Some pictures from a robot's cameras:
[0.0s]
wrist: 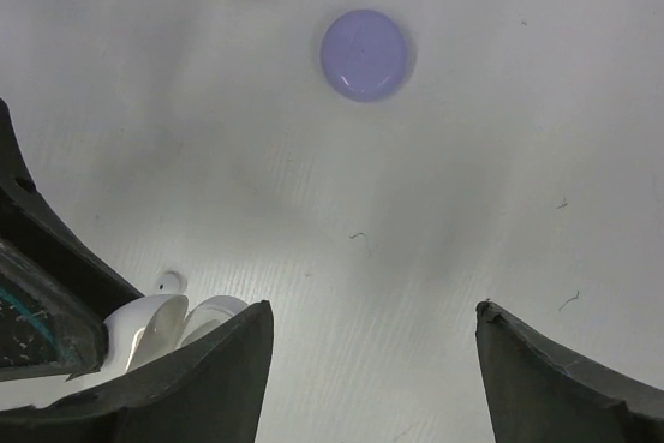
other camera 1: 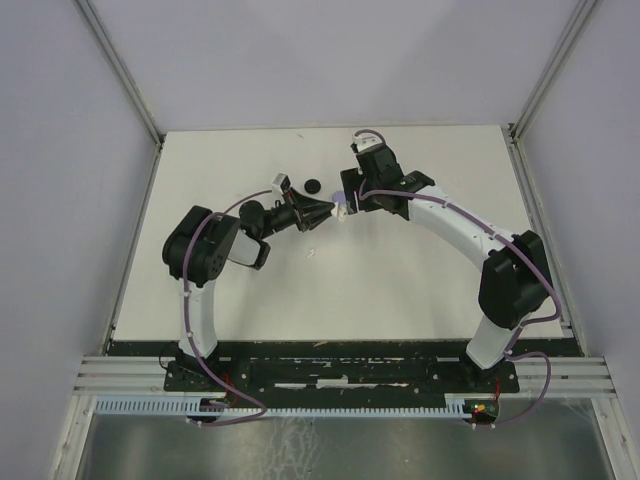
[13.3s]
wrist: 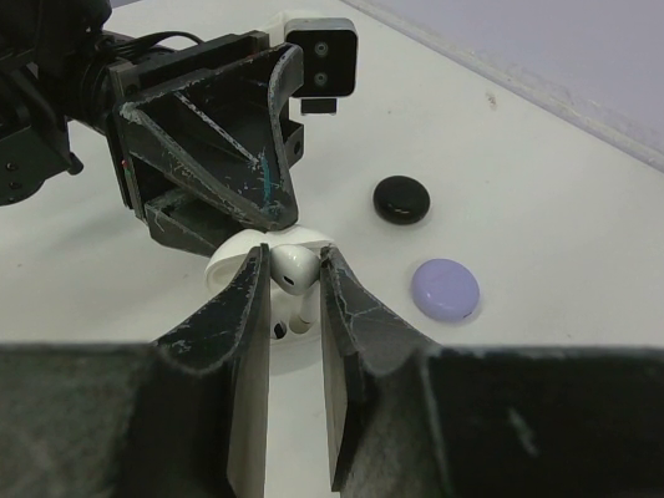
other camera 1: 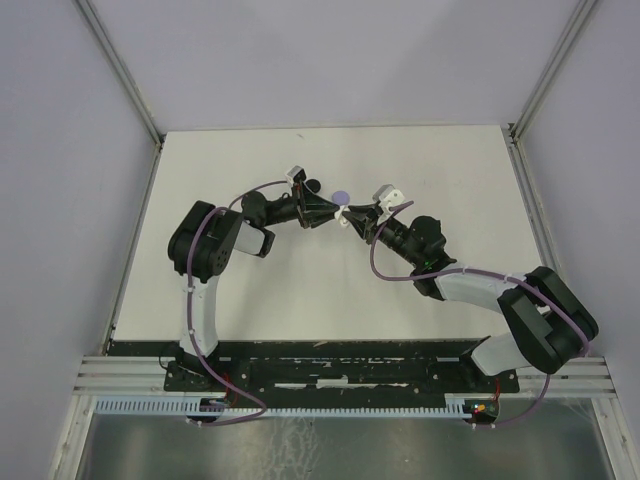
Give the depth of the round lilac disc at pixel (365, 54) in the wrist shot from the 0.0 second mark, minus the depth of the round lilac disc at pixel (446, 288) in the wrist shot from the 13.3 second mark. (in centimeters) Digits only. -9.4
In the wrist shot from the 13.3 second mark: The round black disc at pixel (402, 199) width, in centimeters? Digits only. 4.8
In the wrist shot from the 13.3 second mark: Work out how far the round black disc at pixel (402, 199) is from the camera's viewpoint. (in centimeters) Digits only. 41.2
